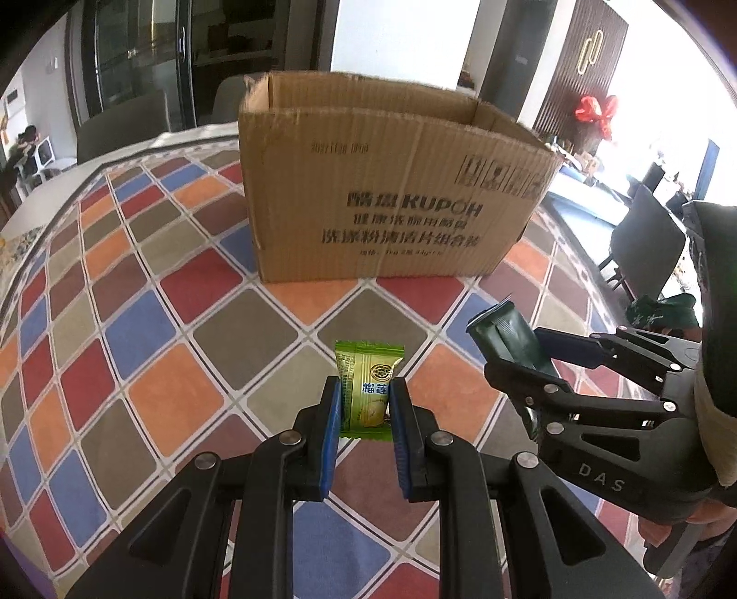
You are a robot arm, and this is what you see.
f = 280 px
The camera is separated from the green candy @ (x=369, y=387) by 117 mm.
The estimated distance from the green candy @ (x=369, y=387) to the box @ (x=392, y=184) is 126 mm.
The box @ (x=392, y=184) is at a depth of 168 mm.
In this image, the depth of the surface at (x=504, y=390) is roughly 138 mm.
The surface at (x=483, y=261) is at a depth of 253 mm.
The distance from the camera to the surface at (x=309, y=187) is 161 mm.
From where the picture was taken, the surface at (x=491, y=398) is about 203 mm away.
